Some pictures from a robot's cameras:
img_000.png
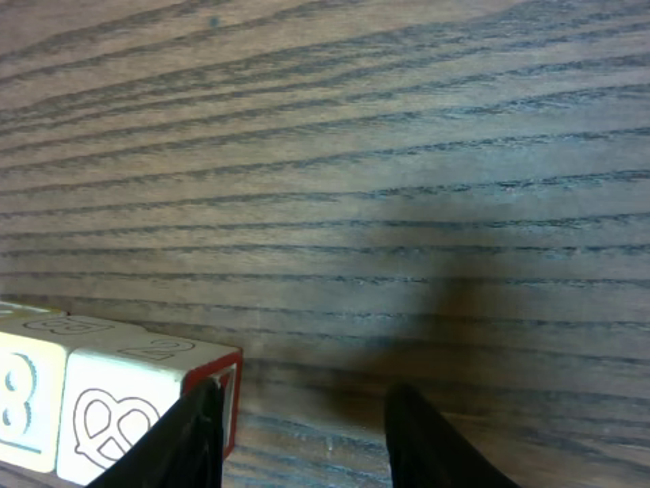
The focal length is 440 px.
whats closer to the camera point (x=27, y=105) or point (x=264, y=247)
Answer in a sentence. Between point (x=27, y=105) and point (x=264, y=247), the lens is nearest to point (x=264, y=247).
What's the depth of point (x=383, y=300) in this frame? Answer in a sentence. Measured from the camera, point (x=383, y=300) is 11.1 centimeters away.
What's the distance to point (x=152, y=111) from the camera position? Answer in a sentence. The distance from the camera to point (x=152, y=111) comes out to 13.1 centimeters.
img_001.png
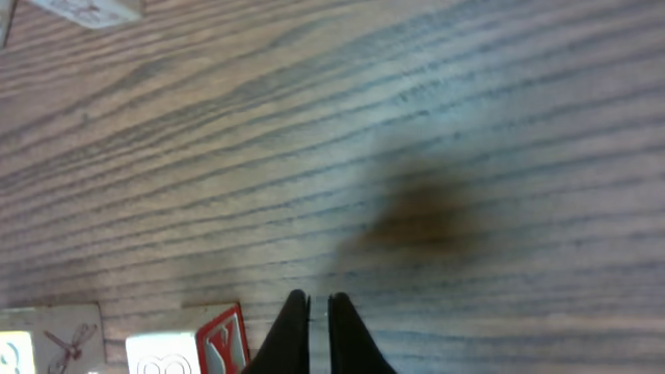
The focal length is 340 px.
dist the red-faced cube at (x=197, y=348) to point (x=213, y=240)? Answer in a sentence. Between the red-faced cube at (x=197, y=348) and point (x=213, y=240), the distance is 4.5 centimeters.
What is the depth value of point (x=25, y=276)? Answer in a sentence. The camera is separated from point (x=25, y=276) by 17.2 centimeters.
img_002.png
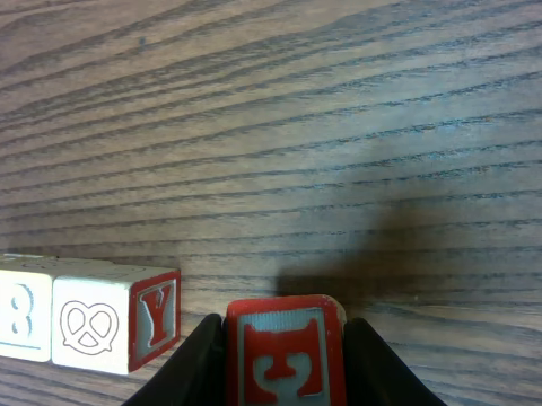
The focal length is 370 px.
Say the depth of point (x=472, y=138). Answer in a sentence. By my estimate, point (x=472, y=138) is 11.4 centimeters from the camera.
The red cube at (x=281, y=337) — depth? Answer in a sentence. The scene depth at the red cube at (x=281, y=337) is 8.3 centimeters.
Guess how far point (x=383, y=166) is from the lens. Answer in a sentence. Relative to the camera, point (x=383, y=166) sits at a depth of 12.3 centimeters.
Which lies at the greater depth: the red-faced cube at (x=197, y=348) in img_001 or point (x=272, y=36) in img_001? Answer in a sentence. Depth comparison of the red-faced cube at (x=197, y=348) in img_001 and point (x=272, y=36) in img_001: the farther is point (x=272, y=36) in img_001.
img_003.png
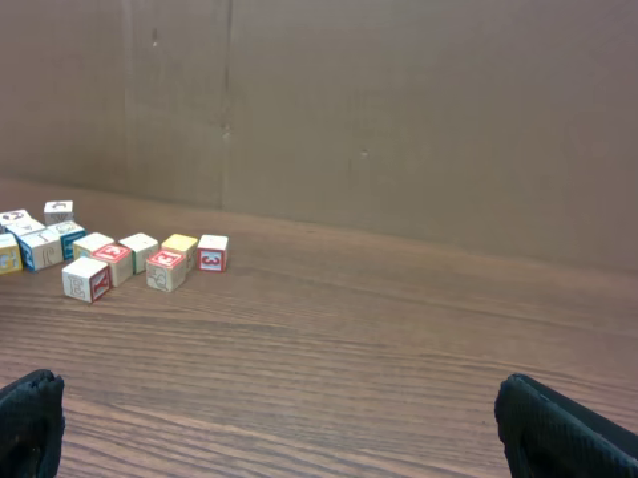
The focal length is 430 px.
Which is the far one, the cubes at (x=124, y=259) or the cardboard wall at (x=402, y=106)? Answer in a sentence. Measured from the camera, the farther of the cubes at (x=124, y=259) and the cardboard wall at (x=402, y=106) is the cardboard wall.
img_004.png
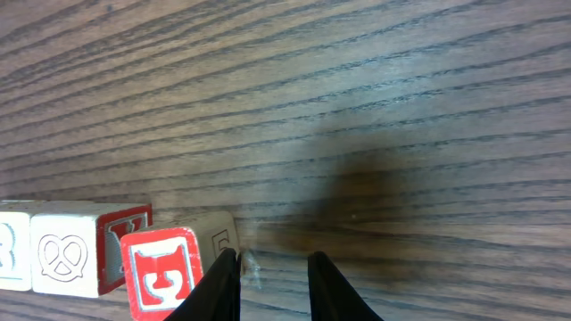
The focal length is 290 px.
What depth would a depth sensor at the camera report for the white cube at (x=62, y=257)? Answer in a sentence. The distance between the lens and the white cube at (x=62, y=257) is 10.5 centimeters.
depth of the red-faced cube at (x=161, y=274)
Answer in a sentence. Along the camera's viewing axis, the red-faced cube at (x=161, y=274) is 9.3 centimeters out.
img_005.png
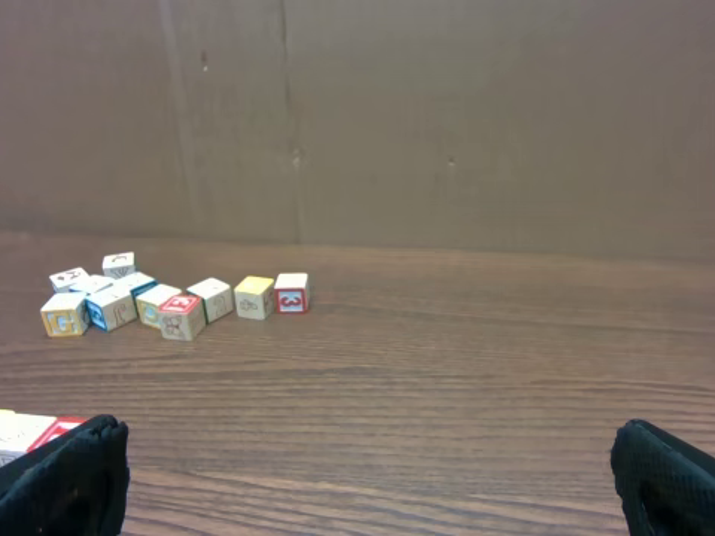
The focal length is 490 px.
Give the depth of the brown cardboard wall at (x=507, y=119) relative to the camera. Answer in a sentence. Looking through the camera, the brown cardboard wall at (x=507, y=119) is about 54.0 centimeters away.
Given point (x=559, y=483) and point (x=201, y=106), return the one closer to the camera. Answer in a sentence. In the comparison between point (x=559, y=483) and point (x=201, y=106), the closer to the camera is point (x=559, y=483).
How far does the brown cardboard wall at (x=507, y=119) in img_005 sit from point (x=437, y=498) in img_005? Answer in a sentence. The segment joining point (x=437, y=498) in img_005 and the brown cardboard wall at (x=507, y=119) in img_005 has a length of 41.5 centimeters.
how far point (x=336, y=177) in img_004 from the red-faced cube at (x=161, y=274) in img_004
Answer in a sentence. Measured in 3D, the distance from point (x=336, y=177) in img_004 to the red-faced cube at (x=161, y=274) in img_004 is 6.9 centimeters.
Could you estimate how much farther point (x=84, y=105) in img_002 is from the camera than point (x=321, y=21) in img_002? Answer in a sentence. The depth gap between point (x=321, y=21) in img_002 and the farther point (x=84, y=105) in img_002 is 3.3 centimeters.
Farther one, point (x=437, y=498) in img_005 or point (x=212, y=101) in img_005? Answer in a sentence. Comparing how far point (x=437, y=498) in img_005 and point (x=212, y=101) in img_005 are from the camera, the farther is point (x=212, y=101) in img_005.
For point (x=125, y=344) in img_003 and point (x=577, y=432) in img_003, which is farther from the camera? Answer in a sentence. Seen from the camera, of point (x=125, y=344) in img_003 and point (x=577, y=432) in img_003 the further one is point (x=125, y=344) in img_003.
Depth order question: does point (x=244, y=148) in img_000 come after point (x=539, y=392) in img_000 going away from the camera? Yes
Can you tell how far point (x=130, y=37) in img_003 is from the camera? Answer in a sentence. The distance from the camera to point (x=130, y=37) in img_003 comes out to 54.6 centimeters.
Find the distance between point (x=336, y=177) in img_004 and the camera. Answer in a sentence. The distance between the lens and point (x=336, y=177) in img_004 is 11.1 centimeters.
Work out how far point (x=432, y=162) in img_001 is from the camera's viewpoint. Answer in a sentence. The distance from the camera to point (x=432, y=162) in img_001 is 12.3 centimeters.
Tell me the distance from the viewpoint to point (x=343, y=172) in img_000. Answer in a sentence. The camera is separated from point (x=343, y=172) in img_000 by 11.5 centimeters.
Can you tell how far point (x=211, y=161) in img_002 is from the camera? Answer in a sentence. From the lens, point (x=211, y=161) in img_002 is about 14.3 centimeters away.
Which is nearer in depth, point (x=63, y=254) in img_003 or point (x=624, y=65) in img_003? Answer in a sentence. Of point (x=63, y=254) in img_003 and point (x=624, y=65) in img_003, nearest the camera position is point (x=63, y=254) in img_003.
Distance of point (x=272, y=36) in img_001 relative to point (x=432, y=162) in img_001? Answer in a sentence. The direct distance between point (x=432, y=162) in img_001 and point (x=272, y=36) in img_001 works out to 8.1 centimeters.
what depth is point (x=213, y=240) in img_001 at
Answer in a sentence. From where the picture was taken, point (x=213, y=240) in img_001 is about 14.5 centimeters away.
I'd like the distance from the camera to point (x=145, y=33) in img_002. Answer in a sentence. Point (x=145, y=33) in img_002 is at a depth of 15.3 centimeters.
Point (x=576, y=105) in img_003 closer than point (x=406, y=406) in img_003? No
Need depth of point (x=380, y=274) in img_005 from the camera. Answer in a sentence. The photo places point (x=380, y=274) in img_005 at a depth of 56.1 centimeters.
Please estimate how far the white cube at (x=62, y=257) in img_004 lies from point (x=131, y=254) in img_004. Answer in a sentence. The 3D distance between the white cube at (x=62, y=257) in img_004 and point (x=131, y=254) in img_004 comes to 3.3 centimeters.
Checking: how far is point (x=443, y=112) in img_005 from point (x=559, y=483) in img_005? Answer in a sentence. Going straight from point (x=443, y=112) in img_005 to point (x=559, y=483) in img_005 covers 40.4 centimeters.
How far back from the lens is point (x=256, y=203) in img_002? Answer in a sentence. Looking through the camera, point (x=256, y=203) in img_002 is about 13.7 centimeters away.
